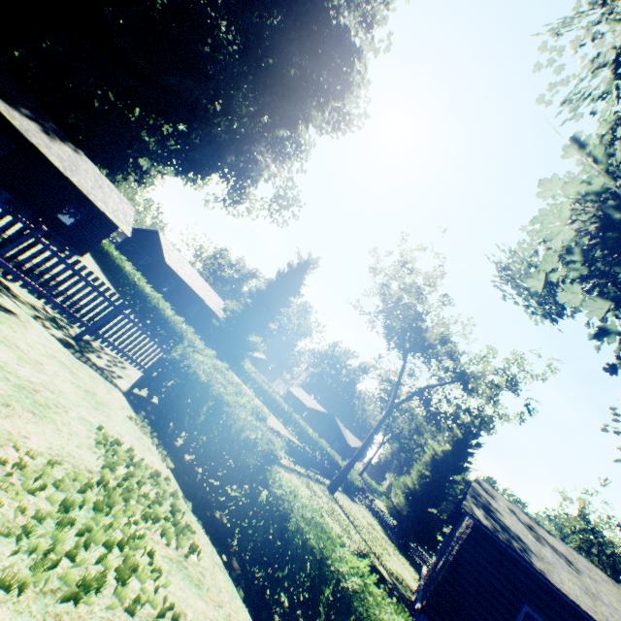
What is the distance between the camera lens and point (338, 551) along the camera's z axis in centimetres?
617

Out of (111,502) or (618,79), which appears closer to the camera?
(111,502)

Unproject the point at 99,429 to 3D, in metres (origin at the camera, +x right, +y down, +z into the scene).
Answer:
(-2.62, 1.48, 3.86)

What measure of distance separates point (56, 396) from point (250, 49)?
49.4 ft

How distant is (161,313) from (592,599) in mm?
24538

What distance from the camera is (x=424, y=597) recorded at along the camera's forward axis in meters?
11.3

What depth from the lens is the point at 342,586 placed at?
5359mm

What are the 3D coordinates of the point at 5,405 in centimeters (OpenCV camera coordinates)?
(-274, 85, 279)

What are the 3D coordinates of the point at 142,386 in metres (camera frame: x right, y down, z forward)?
(-5.20, 2.35, 9.59)

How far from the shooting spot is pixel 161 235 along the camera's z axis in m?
37.4

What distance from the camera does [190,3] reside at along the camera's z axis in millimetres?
17016

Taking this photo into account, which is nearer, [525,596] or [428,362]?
[525,596]

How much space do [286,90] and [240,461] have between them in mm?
18757

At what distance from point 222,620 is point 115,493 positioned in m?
1.56

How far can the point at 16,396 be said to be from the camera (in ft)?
10.1

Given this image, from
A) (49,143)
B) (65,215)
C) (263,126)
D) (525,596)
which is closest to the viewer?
(525,596)

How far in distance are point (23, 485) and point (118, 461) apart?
4.93ft

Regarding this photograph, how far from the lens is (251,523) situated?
20.7ft

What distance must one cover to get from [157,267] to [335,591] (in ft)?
116

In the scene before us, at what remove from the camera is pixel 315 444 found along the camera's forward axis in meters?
38.8

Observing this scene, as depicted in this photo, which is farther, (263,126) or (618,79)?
(263,126)

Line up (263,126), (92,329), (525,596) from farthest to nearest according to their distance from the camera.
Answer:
(263,126) → (525,596) → (92,329)

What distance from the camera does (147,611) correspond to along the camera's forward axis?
6.95 ft
